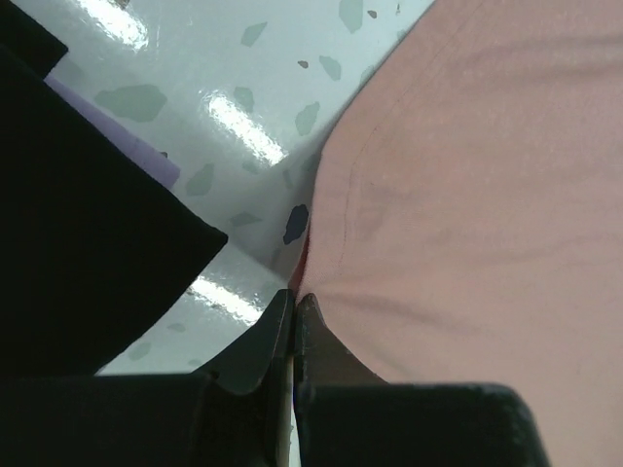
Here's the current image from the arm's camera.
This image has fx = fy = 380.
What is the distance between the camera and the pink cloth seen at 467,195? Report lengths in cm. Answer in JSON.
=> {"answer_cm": 22.4}
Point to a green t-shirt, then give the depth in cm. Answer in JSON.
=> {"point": null, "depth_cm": null}
